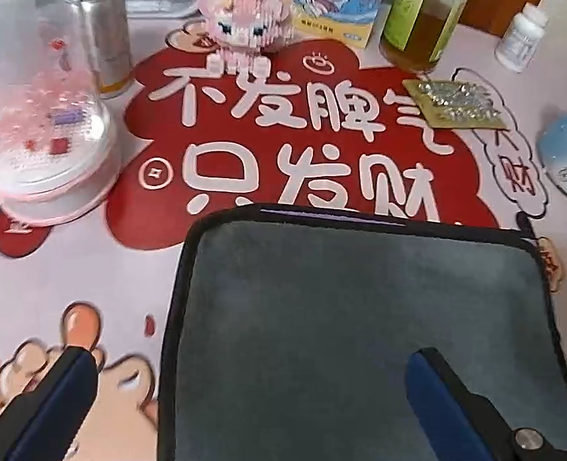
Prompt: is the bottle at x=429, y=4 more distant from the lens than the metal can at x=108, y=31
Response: Yes.

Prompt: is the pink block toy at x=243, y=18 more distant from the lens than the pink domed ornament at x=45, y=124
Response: Yes.

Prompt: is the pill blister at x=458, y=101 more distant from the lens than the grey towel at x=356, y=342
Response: Yes.

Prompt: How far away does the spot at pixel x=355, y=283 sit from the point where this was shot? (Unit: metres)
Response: Close to 0.265 metres.

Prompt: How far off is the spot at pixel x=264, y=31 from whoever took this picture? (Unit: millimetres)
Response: It's 338 millimetres away.

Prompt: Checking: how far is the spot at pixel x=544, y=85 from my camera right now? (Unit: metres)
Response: Its depth is about 0.506 metres.

